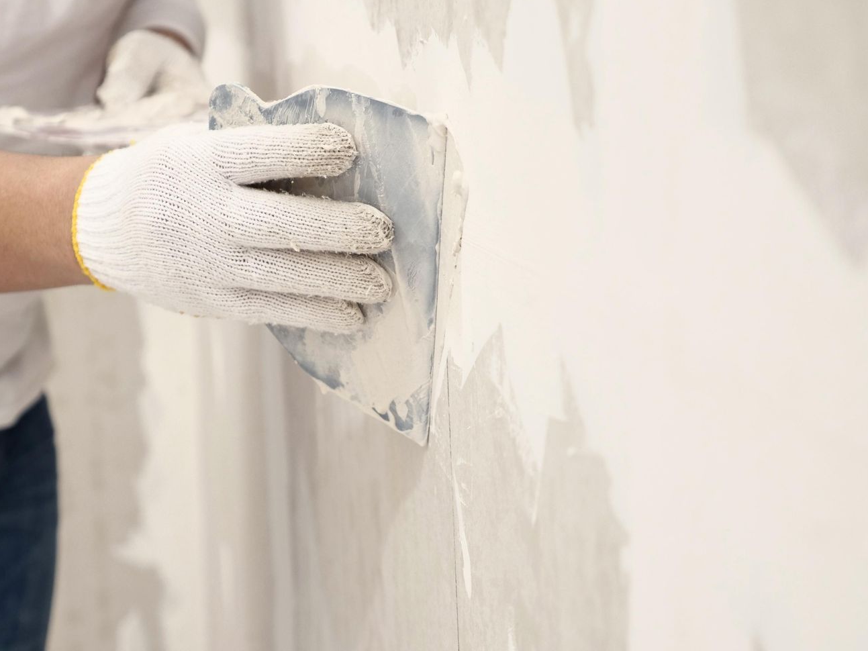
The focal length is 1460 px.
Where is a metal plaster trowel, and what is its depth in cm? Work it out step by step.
Position in the image: (409, 262)
Endpoints: (347, 92), (414, 440)
Size in the image = sqrt((414 - 347)**2 + (440 - 92)**2) = 354 px
Real size ~ 20.0 cm
Depth = focal length * real size / size in the image = 1460 * 20.0 / 354 = 82.5 cm
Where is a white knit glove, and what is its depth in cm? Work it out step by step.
Position in the image: (233, 226)
Endpoints: (75, 203), (384, 249)
Size in the image = sqrt((384 - 75)**2 + (249 - 203)**2) = 312 px
Real size ~ 18.0 cm
Depth = focal length * real size / size in the image = 1460 * 18.0 / 312 = 84.2 cm
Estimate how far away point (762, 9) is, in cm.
53.4
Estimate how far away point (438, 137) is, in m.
0.77
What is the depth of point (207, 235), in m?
0.84
